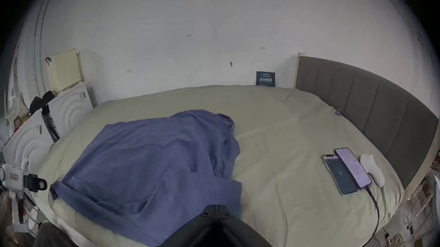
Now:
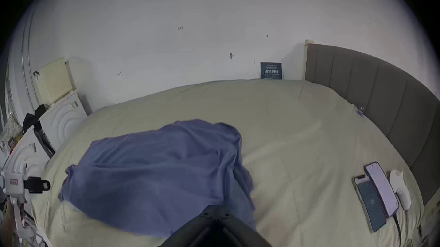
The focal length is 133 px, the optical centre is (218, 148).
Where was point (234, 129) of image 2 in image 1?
[229, 118]
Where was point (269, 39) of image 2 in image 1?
[265, 51]
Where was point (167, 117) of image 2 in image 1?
[175, 109]
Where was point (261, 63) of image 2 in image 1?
[257, 72]
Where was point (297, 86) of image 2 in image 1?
[287, 92]
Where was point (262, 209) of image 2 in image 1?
[246, 166]
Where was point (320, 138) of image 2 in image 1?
[296, 128]
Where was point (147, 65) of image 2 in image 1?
[156, 66]
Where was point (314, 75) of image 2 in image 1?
[302, 83]
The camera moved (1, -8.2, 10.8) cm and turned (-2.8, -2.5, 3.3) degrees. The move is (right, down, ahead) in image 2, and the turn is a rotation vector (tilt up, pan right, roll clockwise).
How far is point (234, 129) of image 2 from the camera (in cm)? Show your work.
Same point in image 1: (229, 118)
Lens distortion: small
Corrected for the turn = (229, 118) rotated by (2.8, 2.5, -3.3) degrees = (233, 110)
Shift in y = 110 - 129 = -19 px
Pixels from centre = 110 - 148 = -38 px
Depth = (focal length * move down - pixels from centre * move ahead) / shift = (133 * (-8.2) - (-38) * 10.8) / (-19) = (-1090.6 - (-410.4)) / (-19) = -680.2 / (-19) = 35.8 cm
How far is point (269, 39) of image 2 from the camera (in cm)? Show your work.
Same point in image 1: (265, 51)
Lens distortion: too large to triangulate
Depth by eye: about 72.3 cm
